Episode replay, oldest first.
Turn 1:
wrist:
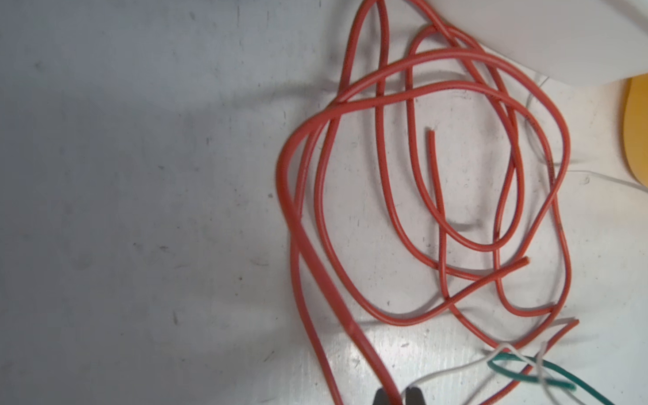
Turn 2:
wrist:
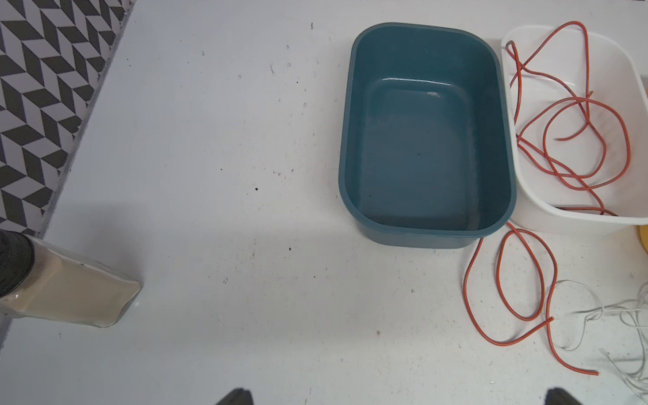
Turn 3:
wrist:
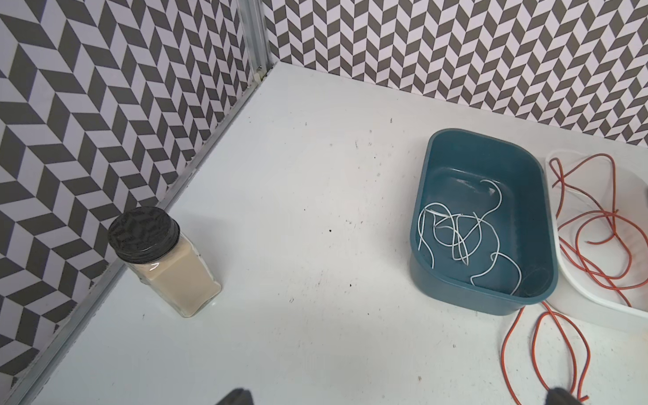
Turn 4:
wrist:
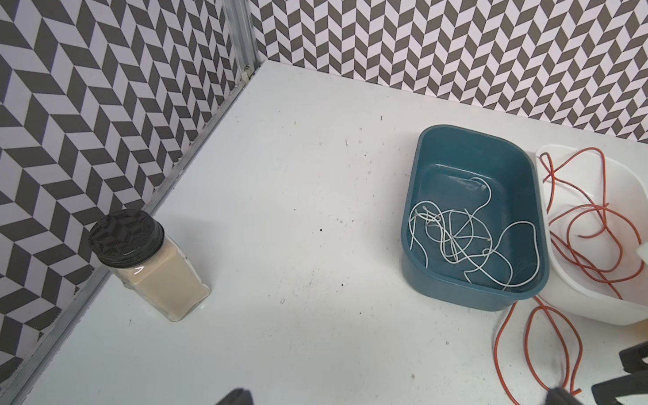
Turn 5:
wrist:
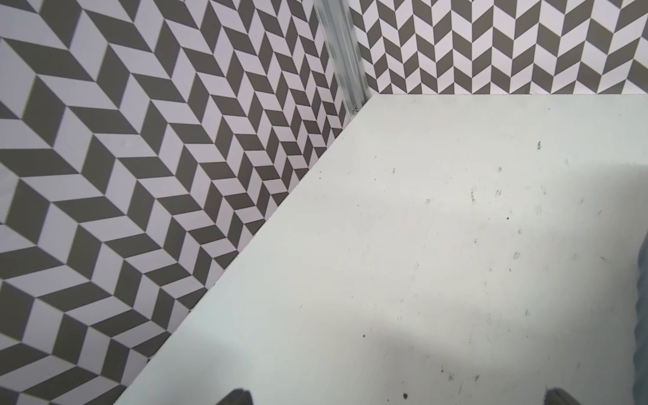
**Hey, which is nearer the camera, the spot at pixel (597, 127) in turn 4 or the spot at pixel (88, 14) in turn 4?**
The nearer one is the spot at pixel (88, 14) in turn 4.

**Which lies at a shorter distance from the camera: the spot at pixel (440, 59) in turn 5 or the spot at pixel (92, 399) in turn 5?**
That would be the spot at pixel (92, 399) in turn 5.

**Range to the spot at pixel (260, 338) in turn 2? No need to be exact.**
It's about 11 inches away.

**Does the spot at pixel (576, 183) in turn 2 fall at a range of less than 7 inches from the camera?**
No

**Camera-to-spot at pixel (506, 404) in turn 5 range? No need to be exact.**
Estimated at 6 inches.

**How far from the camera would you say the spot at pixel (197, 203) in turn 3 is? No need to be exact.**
I'd say 17 inches.

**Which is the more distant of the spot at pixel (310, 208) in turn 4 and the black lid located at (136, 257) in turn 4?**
The spot at pixel (310, 208) in turn 4.

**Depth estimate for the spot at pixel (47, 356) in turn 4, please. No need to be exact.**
Depth: 14 inches.

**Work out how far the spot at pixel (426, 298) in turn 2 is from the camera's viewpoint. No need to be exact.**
Its depth is about 11 inches.

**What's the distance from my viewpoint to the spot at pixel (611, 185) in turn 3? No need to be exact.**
16 inches or so.

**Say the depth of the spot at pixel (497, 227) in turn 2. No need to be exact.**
The spot at pixel (497, 227) in turn 2 sits about 10 inches away.

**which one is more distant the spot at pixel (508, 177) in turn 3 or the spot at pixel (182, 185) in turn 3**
It's the spot at pixel (182, 185) in turn 3.

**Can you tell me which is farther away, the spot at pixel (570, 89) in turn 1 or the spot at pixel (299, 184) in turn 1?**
Probably the spot at pixel (570, 89) in turn 1.

